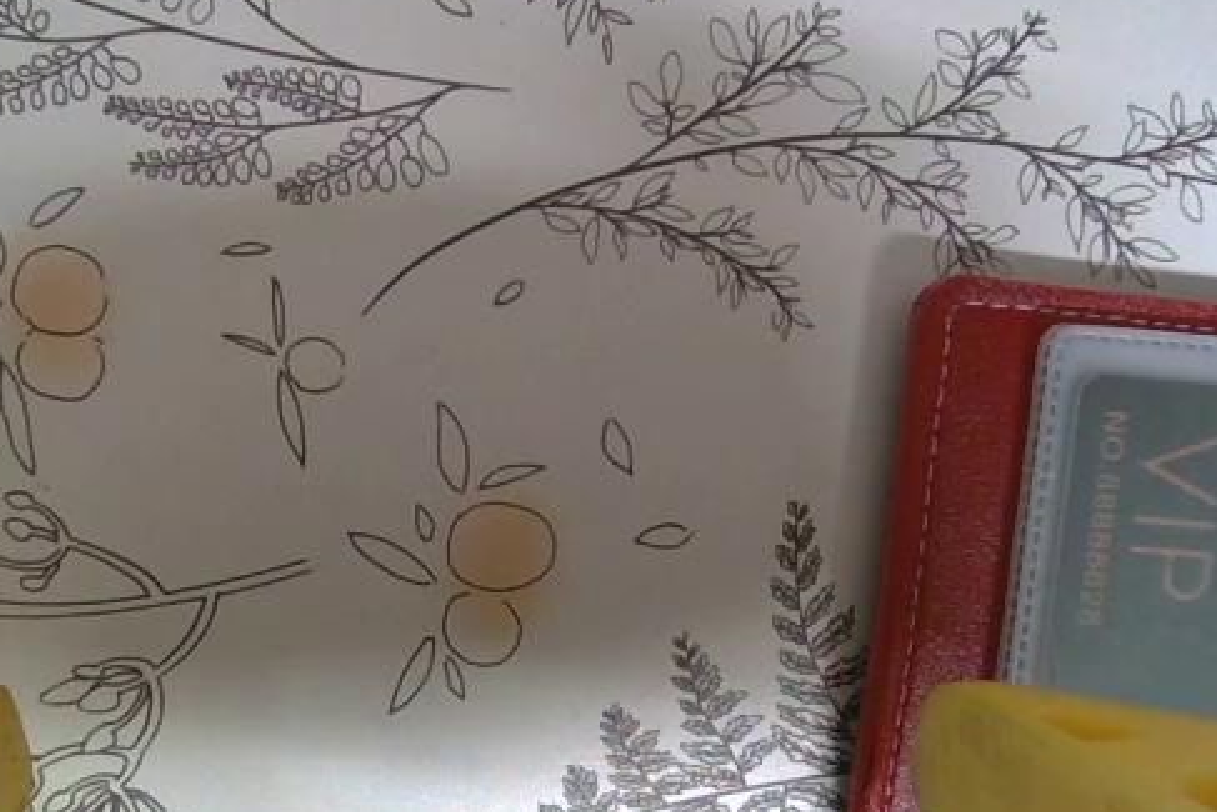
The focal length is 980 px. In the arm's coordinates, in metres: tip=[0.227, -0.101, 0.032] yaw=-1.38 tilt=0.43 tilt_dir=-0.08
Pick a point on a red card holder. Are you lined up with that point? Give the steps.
Red card holder: pixel (975, 333)
Where the gripper would land: (483, 648)
Error right in the image ≈ 0.056 m
Error up in the image ≈ 0.036 m
Image right, in the arm's axes = (cos(yaw), sin(yaw)) = (cos(-1.38), sin(-1.38)) = (0.190, -0.982)
Image up, in the arm's axes = (-sin(yaw), cos(yaw)) = (0.982, 0.190)
Move = error right × image right + error up × image up = 0.056 × (0.190, -0.982) + 0.036 × (0.982, 0.190) = (0.046, -0.048) m
New position = tip + move = (0.227, -0.101) + (0.046, -0.048) = (0.273, -0.149) m
Length of the move = √(0.046² + (-0.048)²) = 0.066 m
Lined up (within 0.02 m)? 0.066 ≥ 0.02, so no
